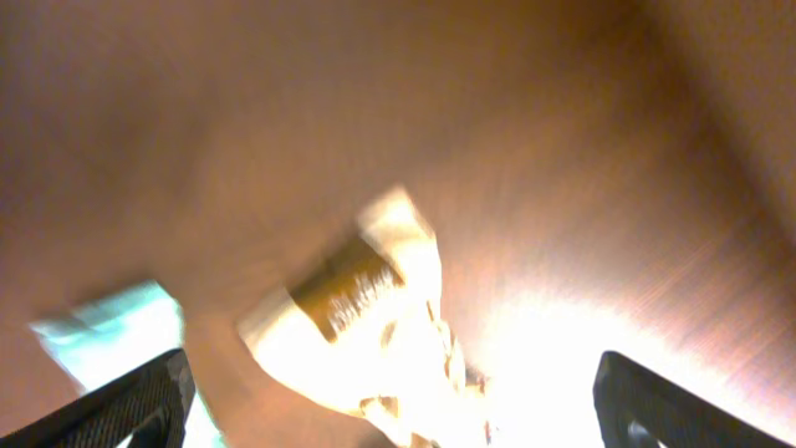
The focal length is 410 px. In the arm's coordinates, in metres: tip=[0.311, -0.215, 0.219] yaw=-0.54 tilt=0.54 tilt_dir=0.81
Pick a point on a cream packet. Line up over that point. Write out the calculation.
Cream packet: pixel (362, 312)
Going straight down, the gripper lands at: (361, 300)
Error right in the picture ≈ 0.001 m
Error up in the picture ≈ -0.009 m
Picture right, in the arm's axes = (cos(yaw), sin(yaw)) = (cos(-0.54), sin(-0.54)) = (0.858, -0.514)
Picture up, in the arm's axes = (-sin(yaw), cos(yaw)) = (0.514, 0.858)
Move = error right · picture right + error up · picture up = 0.001 · (0.858, -0.514) + (-0.009) · (0.514, 0.858) = (-0.004, -0.008) m
New position = tip + move = (0.311, -0.215) + (-0.004, -0.008) = (0.307, -0.223) m
Distance to move = √((-0.004)² + (-0.008)²) = 0.009 m
Lined up already (within 0.02 m)? 0.009 < 0.02, so yes
